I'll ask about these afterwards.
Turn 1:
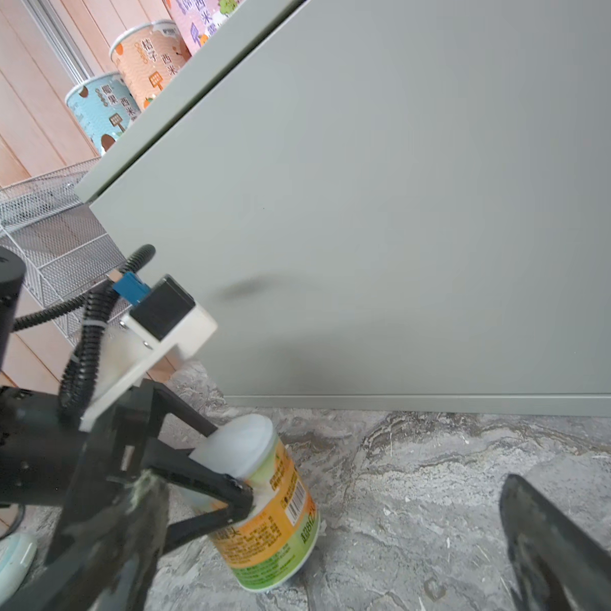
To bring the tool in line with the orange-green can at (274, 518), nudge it left.
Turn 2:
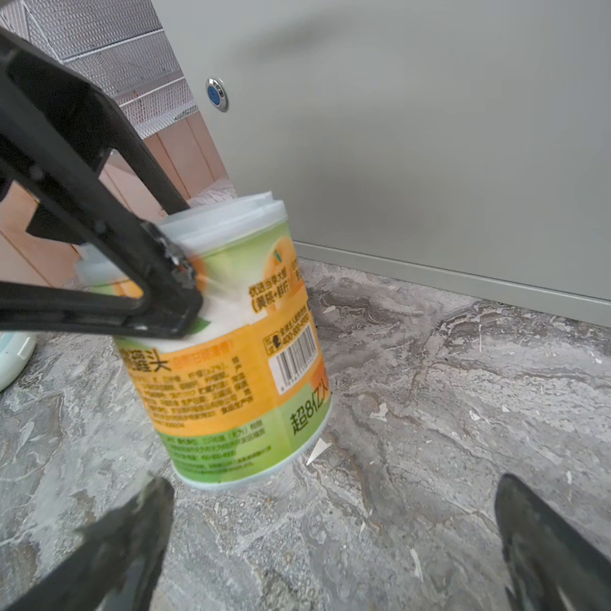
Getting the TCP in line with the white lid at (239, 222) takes 0.027 m left and 0.060 m up.
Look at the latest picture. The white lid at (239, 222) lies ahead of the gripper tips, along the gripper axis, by 0.043 m.
